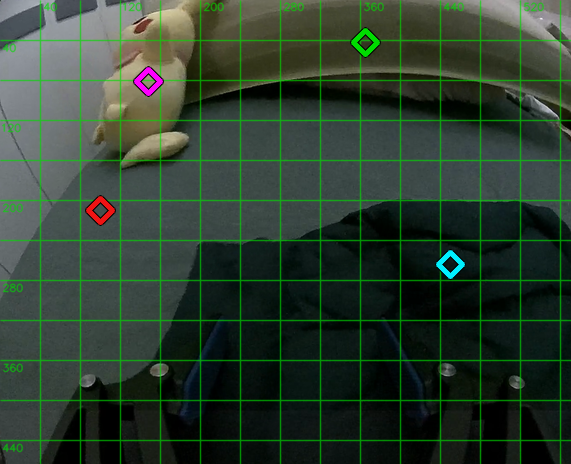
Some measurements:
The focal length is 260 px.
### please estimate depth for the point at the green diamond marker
396 millimeters

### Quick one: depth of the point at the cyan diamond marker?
124 millimeters

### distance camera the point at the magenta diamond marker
333 millimeters

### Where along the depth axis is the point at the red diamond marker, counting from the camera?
302 millimeters

